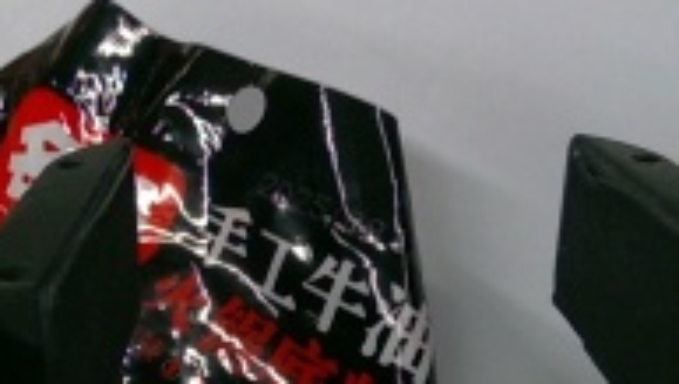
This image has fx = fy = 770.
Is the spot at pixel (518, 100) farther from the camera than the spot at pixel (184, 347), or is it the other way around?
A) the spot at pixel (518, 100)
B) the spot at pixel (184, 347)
A
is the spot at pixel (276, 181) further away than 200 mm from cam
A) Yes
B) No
B
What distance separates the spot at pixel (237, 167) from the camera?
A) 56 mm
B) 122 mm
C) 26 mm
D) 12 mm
B
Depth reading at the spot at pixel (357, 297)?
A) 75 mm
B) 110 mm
B
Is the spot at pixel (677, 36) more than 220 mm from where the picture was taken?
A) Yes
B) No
B
